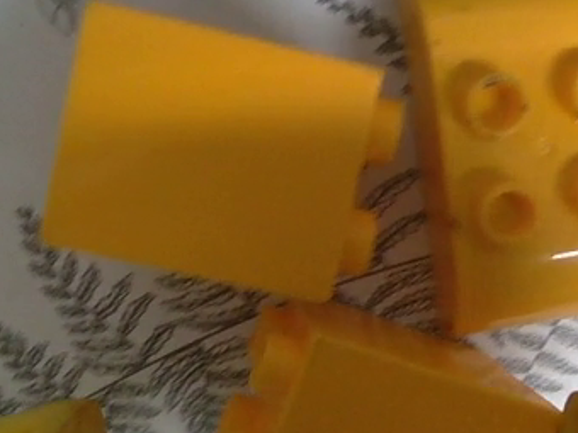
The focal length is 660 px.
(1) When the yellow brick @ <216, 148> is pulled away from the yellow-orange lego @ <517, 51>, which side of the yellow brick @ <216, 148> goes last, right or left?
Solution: right
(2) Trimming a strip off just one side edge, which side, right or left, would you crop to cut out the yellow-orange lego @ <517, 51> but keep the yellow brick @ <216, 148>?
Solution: right
